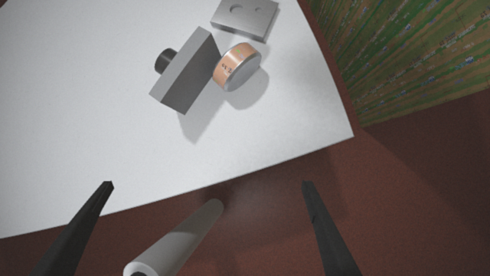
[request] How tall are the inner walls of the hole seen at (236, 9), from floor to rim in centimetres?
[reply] 0.8
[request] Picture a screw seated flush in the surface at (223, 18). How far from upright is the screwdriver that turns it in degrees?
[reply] 0
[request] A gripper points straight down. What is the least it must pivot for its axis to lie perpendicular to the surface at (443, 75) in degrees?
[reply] 90
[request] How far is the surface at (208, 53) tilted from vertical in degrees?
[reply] 0
